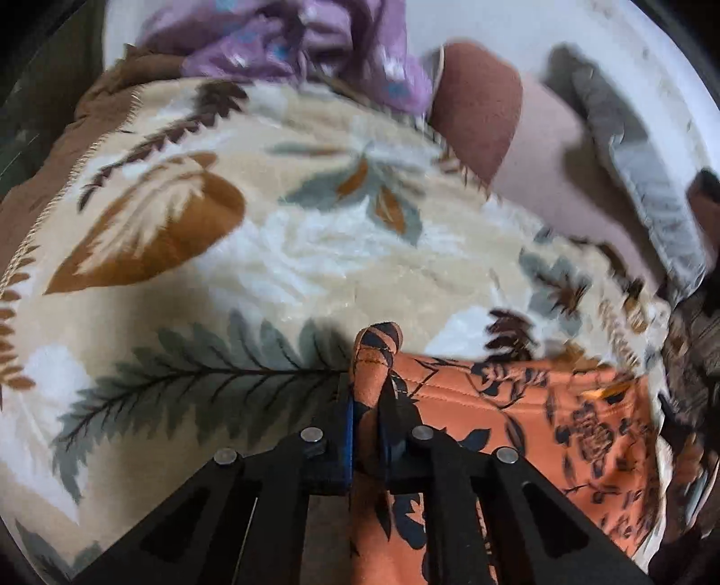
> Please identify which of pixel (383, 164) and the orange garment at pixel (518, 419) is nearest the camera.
the orange garment at pixel (518, 419)
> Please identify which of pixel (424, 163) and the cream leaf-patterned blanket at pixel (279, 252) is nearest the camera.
the cream leaf-patterned blanket at pixel (279, 252)
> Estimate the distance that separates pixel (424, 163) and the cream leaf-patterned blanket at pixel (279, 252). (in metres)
0.205 metres
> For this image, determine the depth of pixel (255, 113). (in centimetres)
21.9 centimetres
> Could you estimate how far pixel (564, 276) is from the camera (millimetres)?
290 millimetres
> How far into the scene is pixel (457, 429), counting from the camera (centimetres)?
14.0 centimetres
